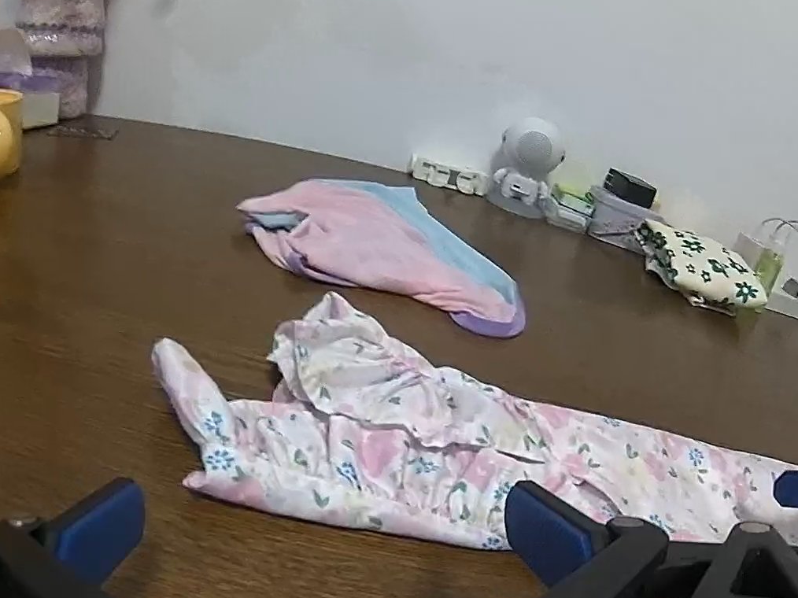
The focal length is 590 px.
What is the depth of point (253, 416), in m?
0.26
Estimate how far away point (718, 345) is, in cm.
50.6
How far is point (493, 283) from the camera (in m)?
0.46
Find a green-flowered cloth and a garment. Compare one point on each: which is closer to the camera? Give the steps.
Green-flowered cloth: pixel (691, 263), depth ≈ 58.9 cm
Garment: pixel (333, 231), depth ≈ 44.8 cm
Compare the depths: 44.8 < 58.9
Closer to the camera: garment
